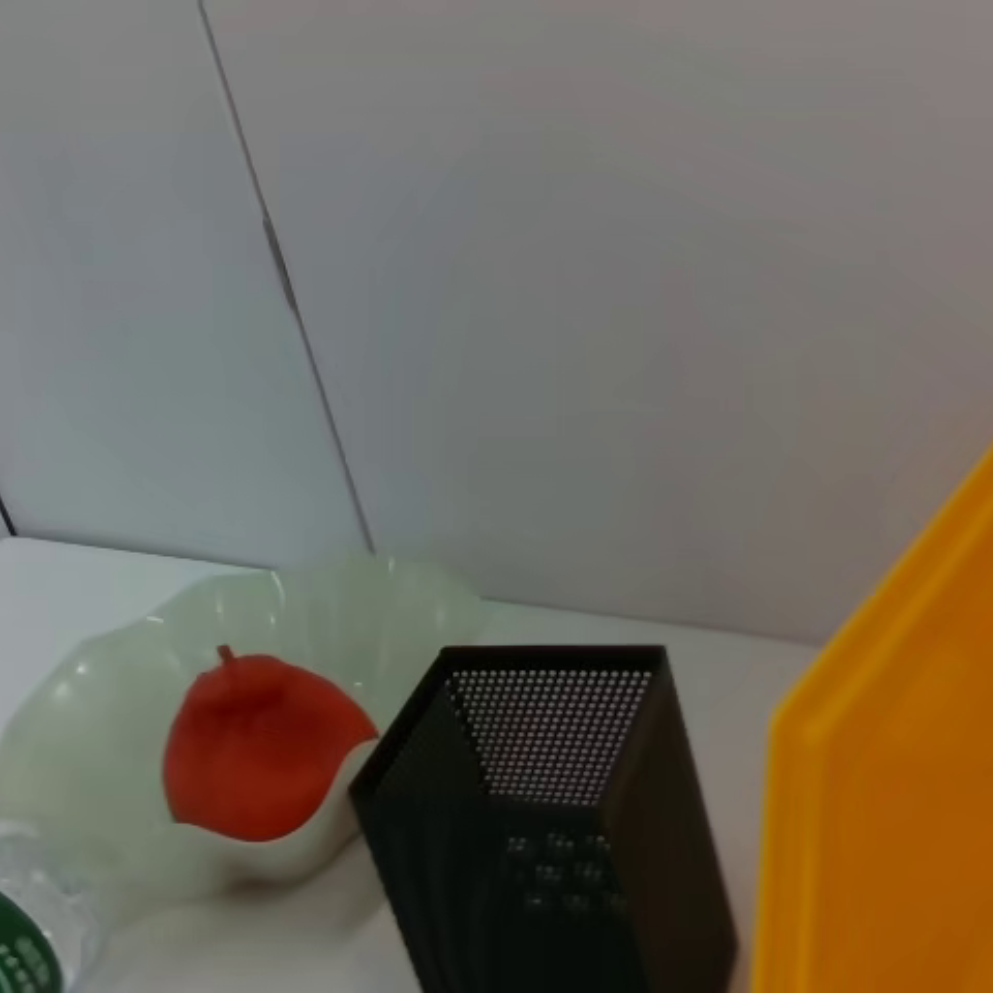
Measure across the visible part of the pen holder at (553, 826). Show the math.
True size ≈ 10.4 cm
Edge pixels: (358, 819), (708, 819)
Size in pixels = 708 - 358 = 350 px
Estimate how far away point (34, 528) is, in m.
0.96
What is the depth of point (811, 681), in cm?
30.2
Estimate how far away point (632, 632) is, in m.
0.58
